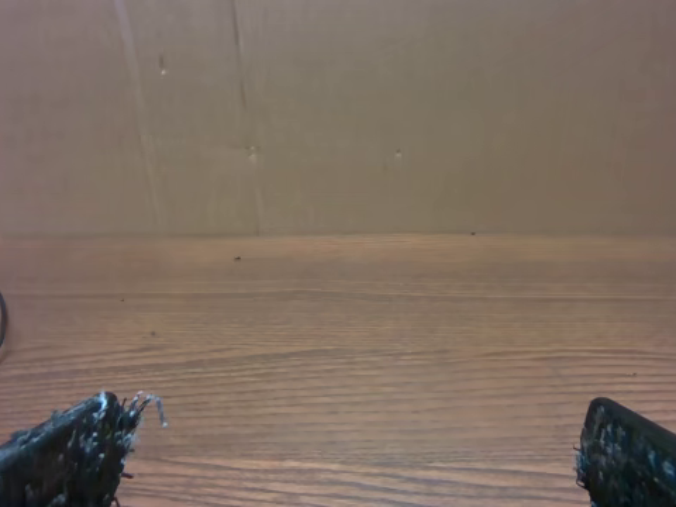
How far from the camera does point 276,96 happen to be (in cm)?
57.7

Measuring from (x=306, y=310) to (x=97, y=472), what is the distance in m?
0.39

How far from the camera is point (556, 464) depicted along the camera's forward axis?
28.9 centimetres

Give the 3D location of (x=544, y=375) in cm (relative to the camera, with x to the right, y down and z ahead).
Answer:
(16.9, 10.0, 36.4)

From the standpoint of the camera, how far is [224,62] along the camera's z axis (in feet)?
1.86

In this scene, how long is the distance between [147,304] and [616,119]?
59.2cm

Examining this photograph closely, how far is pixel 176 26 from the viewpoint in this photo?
0.56m

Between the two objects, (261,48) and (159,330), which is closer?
(159,330)

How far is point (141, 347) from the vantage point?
0.43m

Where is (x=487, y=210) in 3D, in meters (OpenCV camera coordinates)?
(0.203, -0.058, 0.607)

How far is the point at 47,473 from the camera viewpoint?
71 mm

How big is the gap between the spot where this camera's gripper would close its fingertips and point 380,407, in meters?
0.26

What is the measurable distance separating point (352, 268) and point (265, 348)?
169 millimetres

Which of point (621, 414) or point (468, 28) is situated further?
point (468, 28)

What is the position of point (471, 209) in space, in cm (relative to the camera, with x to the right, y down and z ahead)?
(18.1, -6.0, 61.0)

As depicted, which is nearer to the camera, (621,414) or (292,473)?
(621,414)

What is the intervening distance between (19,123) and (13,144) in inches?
1.29

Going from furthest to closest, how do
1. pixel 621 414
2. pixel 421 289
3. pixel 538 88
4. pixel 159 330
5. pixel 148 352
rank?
1. pixel 538 88
2. pixel 421 289
3. pixel 159 330
4. pixel 148 352
5. pixel 621 414

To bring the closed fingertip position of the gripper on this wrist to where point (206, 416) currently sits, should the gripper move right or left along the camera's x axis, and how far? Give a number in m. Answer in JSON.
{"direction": "left", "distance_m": 0.103}

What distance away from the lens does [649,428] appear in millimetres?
75

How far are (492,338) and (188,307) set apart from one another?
1.014ft

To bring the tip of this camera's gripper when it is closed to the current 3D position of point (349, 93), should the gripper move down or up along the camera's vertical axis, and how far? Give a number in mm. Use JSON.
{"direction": "up", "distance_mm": 233}

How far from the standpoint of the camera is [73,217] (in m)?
0.68

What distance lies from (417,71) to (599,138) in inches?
9.62

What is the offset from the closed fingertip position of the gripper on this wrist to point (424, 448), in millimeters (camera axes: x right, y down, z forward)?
(54, 98, 213)

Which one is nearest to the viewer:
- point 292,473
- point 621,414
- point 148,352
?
point 621,414

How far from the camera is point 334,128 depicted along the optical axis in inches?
23.05
